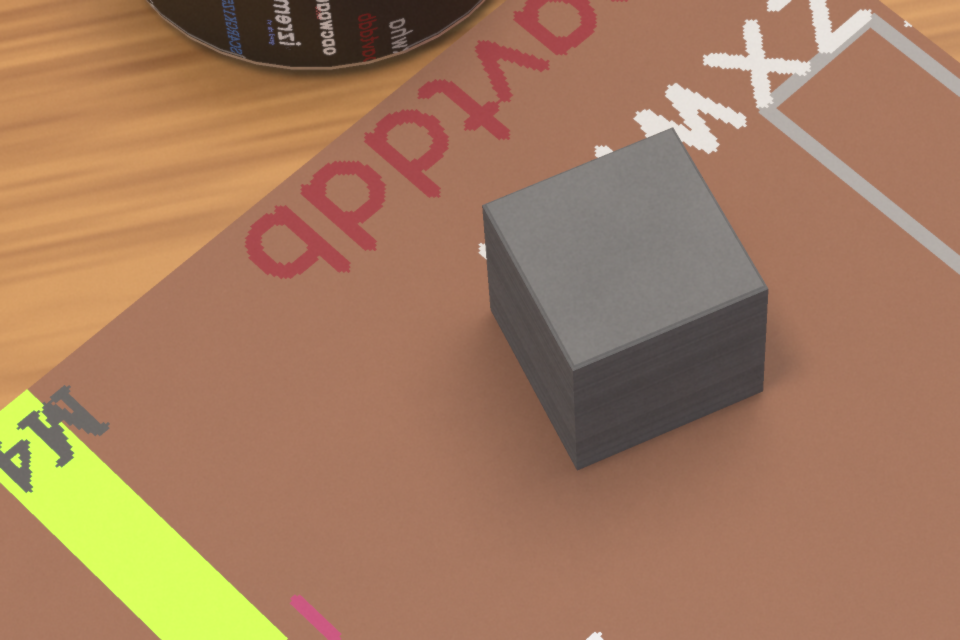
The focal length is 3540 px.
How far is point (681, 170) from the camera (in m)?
0.633
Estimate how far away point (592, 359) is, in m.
0.614
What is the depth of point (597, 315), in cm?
61.8
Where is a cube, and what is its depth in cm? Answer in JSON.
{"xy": [626, 297], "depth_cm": 62.0}
